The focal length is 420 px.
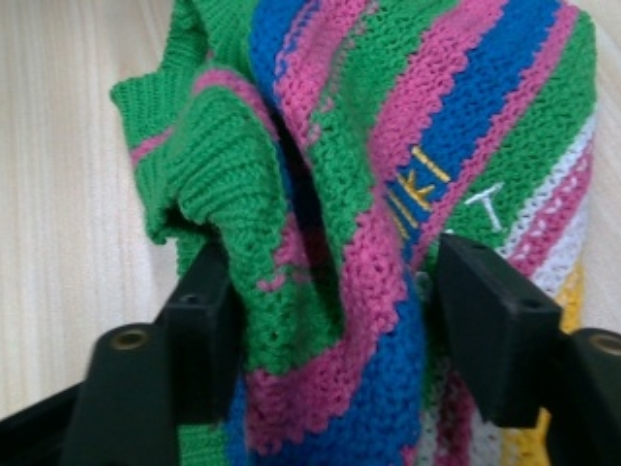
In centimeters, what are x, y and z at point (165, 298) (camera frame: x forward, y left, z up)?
(13.2, 4.6, -2.0)

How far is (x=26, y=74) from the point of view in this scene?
17.1 centimetres

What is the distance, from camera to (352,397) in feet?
0.254

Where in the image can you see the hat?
(375, 146)

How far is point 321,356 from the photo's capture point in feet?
0.269

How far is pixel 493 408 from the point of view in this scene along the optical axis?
7.0 centimetres

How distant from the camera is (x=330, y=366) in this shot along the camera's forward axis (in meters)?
0.081

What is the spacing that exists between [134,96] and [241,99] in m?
0.058

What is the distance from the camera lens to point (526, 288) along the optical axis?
0.071 metres

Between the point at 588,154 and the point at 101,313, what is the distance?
5.66 inches

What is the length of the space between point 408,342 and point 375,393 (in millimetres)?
11

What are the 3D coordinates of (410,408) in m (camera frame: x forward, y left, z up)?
(0.075, -0.018, -0.031)

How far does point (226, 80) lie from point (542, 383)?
0.287ft

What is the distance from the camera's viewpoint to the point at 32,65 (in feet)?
0.565

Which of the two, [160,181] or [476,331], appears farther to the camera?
[160,181]

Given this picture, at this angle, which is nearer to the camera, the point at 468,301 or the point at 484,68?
the point at 468,301

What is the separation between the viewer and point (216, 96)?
0.094 m

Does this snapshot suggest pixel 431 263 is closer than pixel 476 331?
No
